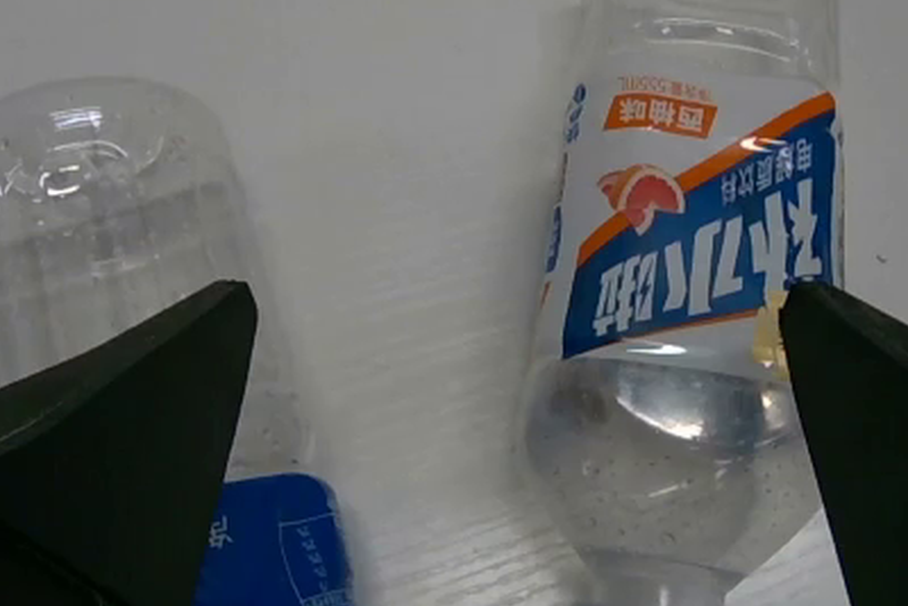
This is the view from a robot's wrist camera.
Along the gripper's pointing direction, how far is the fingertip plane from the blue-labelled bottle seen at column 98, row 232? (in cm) That'd be 6.3 cm.
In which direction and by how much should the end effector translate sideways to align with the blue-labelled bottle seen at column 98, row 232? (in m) Maybe 0.112 m to the left.
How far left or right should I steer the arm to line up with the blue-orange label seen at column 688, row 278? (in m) 0.033 m to the right, approximately.
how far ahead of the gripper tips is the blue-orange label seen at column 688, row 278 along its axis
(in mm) About 16 mm.
